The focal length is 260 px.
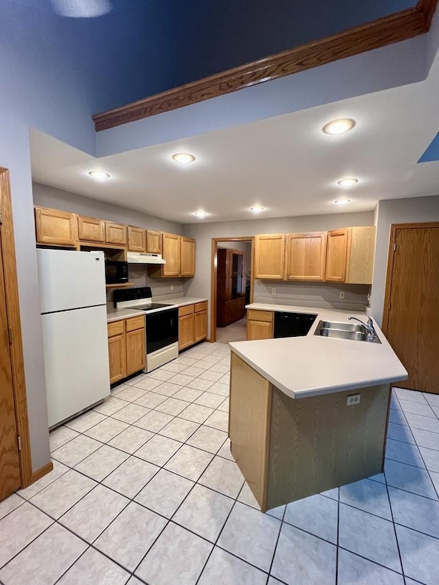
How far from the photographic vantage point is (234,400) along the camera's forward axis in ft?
6.45

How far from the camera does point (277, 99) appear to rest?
1.46 metres

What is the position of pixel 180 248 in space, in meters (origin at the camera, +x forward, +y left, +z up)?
(4.70, 0.71, 0.80)

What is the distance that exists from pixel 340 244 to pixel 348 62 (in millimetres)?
2595

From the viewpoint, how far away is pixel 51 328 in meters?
2.16

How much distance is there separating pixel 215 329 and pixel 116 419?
2954mm

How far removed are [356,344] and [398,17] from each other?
190cm

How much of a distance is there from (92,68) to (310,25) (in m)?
1.82

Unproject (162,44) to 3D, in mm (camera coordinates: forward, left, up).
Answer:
(2507, 546, 2384)

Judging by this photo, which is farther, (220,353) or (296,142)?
(220,353)

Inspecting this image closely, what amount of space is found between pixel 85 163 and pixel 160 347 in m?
2.52

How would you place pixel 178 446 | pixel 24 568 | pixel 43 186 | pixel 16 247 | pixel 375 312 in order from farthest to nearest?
pixel 375 312 → pixel 43 186 → pixel 178 446 → pixel 16 247 → pixel 24 568

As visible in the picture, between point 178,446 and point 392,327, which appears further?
point 392,327

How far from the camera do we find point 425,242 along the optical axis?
3.01 m

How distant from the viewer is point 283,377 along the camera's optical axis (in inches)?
53.1

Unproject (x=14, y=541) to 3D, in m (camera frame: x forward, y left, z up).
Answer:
(1.35, 1.10, -1.34)

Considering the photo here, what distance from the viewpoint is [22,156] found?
1624 millimetres

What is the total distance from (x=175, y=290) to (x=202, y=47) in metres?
3.59

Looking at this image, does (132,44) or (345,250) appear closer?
(132,44)

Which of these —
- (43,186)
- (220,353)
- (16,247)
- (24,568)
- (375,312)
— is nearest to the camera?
(24,568)

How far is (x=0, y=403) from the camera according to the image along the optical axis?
5.15 feet

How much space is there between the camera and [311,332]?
2552mm

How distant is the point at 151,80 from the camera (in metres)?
2.55
